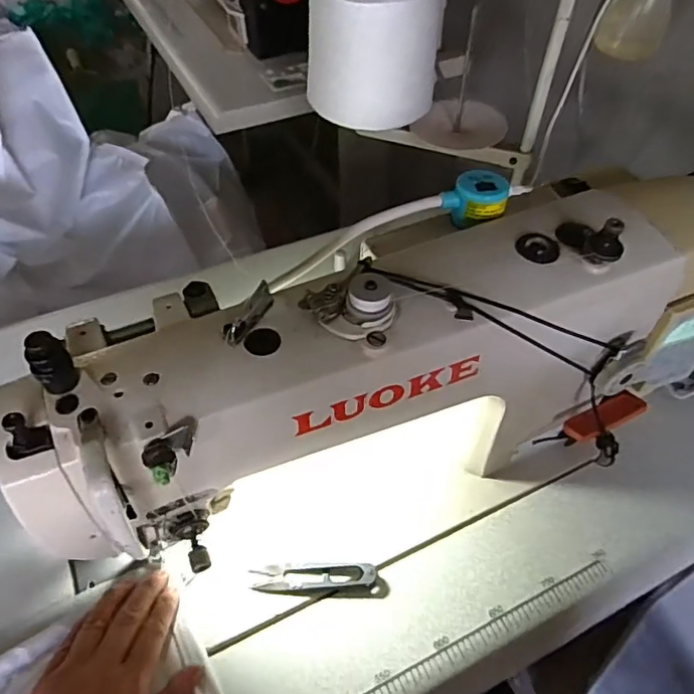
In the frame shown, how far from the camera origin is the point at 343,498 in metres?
0.52

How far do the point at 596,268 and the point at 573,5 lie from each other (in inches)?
16.04

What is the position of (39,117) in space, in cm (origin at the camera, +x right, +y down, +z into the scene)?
(-67.3, -50.4, 123.0)

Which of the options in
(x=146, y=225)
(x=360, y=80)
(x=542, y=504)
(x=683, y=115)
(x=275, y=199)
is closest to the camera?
(x=542, y=504)

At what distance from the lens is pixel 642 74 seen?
0.90 meters

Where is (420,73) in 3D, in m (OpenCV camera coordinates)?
(0.092, -0.338, 0.695)

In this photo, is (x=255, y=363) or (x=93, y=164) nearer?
(x=255, y=363)

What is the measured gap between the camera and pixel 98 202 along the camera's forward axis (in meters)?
1.21

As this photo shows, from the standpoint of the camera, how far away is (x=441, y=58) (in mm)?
1131

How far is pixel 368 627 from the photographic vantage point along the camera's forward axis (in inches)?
17.15

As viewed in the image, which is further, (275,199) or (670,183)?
(275,199)

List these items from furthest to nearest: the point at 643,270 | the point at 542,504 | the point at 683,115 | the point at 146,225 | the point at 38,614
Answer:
the point at 146,225 → the point at 683,115 → the point at 542,504 → the point at 38,614 → the point at 643,270

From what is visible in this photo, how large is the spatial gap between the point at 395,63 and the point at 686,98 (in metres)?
0.46

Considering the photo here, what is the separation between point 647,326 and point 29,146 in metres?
1.27

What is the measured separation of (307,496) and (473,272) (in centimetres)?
26.4

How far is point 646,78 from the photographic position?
89.1 centimetres

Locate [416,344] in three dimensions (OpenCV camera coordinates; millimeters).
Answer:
(42, -1, 333)

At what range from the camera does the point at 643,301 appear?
0.41 m

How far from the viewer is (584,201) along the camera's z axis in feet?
1.42

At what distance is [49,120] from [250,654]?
1.24 meters

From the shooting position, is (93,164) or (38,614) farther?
(93,164)

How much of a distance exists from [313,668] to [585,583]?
226 mm

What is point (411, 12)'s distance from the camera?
62.7 cm
